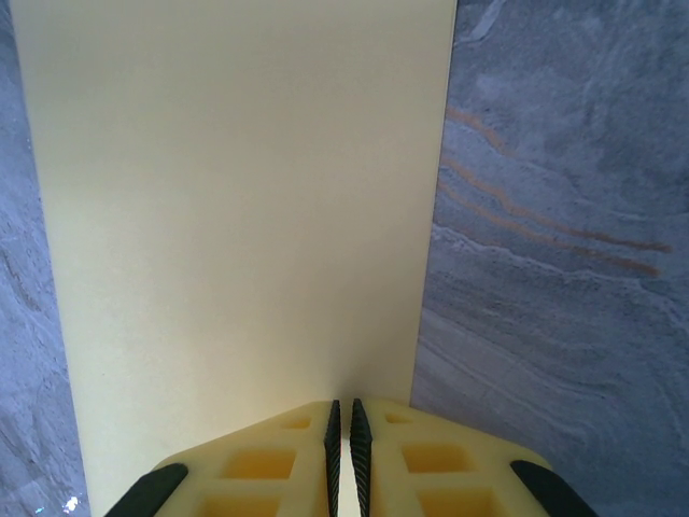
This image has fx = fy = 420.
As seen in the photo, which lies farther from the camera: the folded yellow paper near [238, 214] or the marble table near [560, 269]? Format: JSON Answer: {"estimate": "folded yellow paper"}
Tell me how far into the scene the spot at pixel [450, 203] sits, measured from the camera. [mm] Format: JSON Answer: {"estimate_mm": 75}
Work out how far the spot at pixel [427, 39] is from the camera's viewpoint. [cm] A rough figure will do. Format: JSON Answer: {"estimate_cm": 7}
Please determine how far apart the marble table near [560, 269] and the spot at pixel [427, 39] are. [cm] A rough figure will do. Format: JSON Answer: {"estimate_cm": 4}
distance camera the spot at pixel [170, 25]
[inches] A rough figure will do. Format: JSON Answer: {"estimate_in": 4}
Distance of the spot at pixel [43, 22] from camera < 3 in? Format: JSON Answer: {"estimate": false}
